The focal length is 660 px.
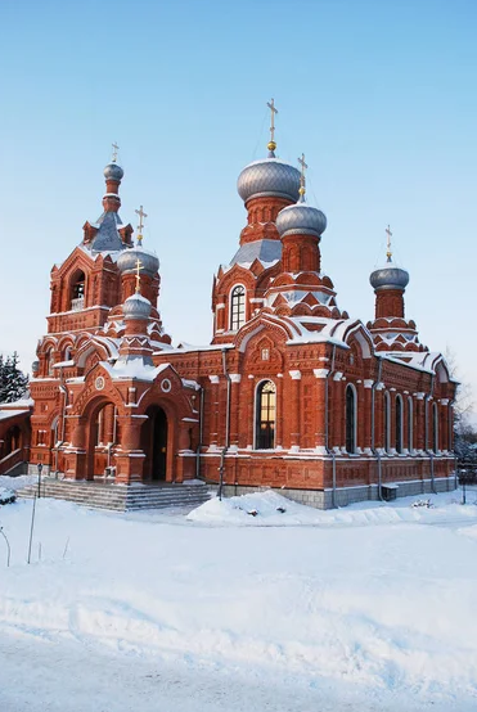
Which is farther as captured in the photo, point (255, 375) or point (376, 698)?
point (255, 375)

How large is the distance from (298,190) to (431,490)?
1340 cm

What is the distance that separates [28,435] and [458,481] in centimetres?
2024

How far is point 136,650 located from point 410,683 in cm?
272

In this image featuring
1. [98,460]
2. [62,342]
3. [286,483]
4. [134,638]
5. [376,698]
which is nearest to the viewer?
[376,698]

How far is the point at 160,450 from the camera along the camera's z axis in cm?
2376

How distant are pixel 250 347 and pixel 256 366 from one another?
0.72 m

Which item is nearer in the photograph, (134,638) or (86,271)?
(134,638)

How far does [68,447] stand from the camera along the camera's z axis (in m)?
22.3

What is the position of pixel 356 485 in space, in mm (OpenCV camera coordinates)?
(3809, 4160, 21107)

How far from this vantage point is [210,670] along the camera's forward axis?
20.6 ft

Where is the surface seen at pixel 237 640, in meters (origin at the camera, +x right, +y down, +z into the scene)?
(-0.01, 2.98, 6.88)

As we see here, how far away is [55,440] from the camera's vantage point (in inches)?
1094

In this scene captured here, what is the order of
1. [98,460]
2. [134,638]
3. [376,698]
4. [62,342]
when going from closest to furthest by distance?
[376,698], [134,638], [98,460], [62,342]

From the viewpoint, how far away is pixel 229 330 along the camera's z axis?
26.3 m

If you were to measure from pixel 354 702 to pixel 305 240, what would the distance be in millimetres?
19444

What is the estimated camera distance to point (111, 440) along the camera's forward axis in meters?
24.7

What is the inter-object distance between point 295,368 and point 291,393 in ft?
2.66

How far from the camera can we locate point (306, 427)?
785 inches

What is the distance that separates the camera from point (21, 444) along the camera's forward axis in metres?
30.3

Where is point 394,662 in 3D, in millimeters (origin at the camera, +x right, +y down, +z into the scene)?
(1504, 2963, 6333)

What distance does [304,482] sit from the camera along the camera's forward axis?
19.6 metres

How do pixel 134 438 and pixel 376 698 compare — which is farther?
pixel 134 438
